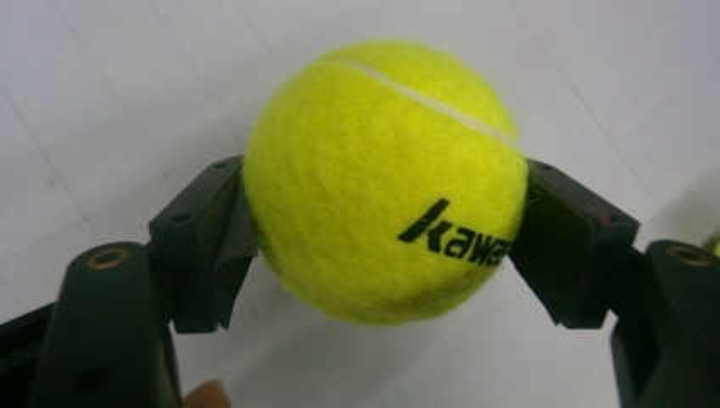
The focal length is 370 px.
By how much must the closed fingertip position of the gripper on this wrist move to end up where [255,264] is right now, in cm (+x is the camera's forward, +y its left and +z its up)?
(3.1, 4.4, -2.7)

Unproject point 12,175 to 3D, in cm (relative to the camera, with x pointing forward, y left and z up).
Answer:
(12.7, 12.1, 1.0)

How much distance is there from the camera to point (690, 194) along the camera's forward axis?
7.44 inches

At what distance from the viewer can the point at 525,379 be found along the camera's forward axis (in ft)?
0.50

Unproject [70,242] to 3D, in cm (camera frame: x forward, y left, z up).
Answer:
(12.7, 10.1, -1.3)

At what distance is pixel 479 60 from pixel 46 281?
0.20 meters

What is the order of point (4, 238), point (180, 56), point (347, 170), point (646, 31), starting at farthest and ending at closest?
point (646, 31), point (180, 56), point (4, 238), point (347, 170)

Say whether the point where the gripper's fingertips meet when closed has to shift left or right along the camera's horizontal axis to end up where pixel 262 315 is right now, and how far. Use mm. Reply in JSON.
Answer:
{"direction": "left", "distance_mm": 41}

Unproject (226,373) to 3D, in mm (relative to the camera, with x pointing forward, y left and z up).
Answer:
(130, 47, -60)

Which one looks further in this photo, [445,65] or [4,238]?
[4,238]

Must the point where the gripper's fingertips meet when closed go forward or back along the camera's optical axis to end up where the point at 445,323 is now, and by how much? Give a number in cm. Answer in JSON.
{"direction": "forward", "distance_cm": 4.2}

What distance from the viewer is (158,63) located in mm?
144

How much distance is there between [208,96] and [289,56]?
0.124ft

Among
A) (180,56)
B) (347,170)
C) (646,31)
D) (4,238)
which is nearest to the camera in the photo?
(347,170)

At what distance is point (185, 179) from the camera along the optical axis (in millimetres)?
138

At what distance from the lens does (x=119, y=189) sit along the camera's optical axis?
0.13 m

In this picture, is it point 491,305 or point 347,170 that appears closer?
point 347,170

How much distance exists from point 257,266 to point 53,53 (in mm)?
110

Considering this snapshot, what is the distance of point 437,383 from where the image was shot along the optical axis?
144 mm

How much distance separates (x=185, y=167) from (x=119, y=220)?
0.03 m

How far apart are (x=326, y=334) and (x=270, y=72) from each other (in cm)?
10.8

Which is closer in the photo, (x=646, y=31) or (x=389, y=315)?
(x=389, y=315)

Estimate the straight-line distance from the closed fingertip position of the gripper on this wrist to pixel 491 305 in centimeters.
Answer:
8.4

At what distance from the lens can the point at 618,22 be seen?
0.659ft

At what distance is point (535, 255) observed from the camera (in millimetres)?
85

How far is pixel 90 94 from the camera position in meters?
0.14

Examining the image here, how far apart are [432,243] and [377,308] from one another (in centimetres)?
1.7
